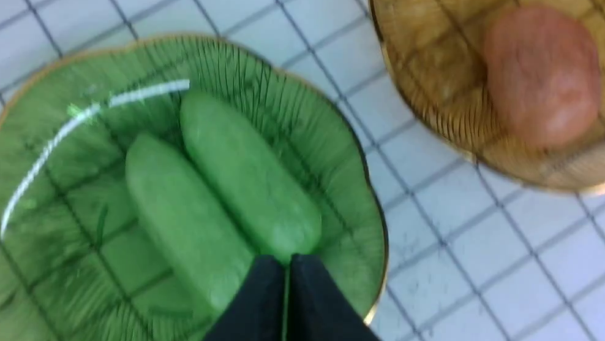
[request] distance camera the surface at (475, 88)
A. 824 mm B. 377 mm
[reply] B
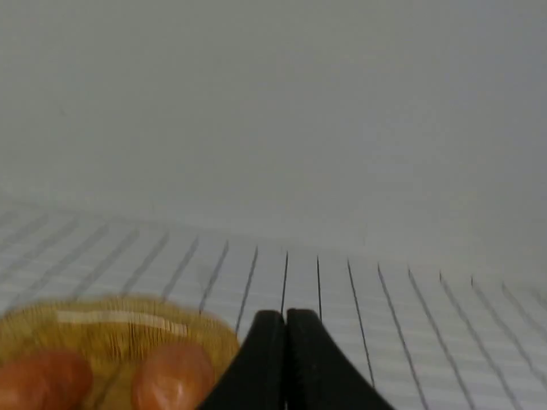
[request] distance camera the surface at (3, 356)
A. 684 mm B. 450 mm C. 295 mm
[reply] B
